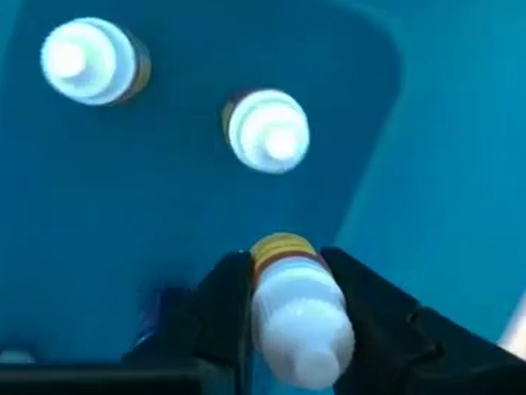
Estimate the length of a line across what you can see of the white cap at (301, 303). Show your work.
Real span ≈ 2.3 cm
Opposite edges: (298, 256), (307, 389)
Span in pixels = √((307 − 298)² + (389 − 256)²) = 133 px
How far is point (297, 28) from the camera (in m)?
0.126
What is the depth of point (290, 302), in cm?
7.5
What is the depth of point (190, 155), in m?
0.131
